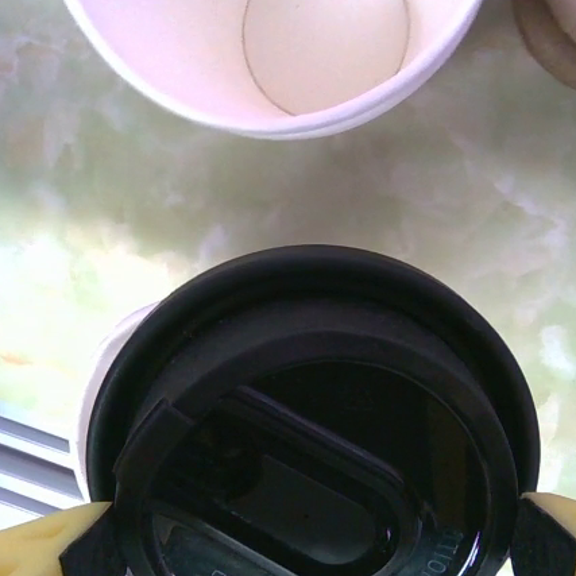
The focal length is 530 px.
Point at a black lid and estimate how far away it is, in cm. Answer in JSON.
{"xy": [314, 421], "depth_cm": 8.6}
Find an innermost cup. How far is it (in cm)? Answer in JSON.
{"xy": [319, 47], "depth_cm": 20.9}
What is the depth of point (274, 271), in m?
0.091
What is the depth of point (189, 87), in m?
0.112
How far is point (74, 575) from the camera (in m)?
0.075
